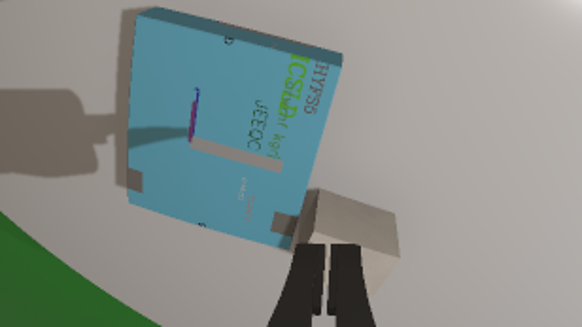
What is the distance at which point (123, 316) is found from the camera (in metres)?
1.951

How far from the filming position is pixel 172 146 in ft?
0.751

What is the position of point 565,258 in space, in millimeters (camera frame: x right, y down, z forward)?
(209, 81, 269)

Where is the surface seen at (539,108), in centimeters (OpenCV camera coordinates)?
(14.5, -2.9, 21.1)

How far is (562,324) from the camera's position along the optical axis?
1.022 ft

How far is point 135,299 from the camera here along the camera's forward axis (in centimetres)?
35.5

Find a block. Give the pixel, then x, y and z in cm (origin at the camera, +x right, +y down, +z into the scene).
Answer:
(354, 227), at (3.6, 3.8, 23.8)

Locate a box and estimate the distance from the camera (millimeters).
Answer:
(225,123), 216 millimeters

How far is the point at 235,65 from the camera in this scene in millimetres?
199

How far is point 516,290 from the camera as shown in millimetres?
290

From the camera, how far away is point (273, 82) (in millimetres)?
200

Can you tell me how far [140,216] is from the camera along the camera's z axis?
29.6cm
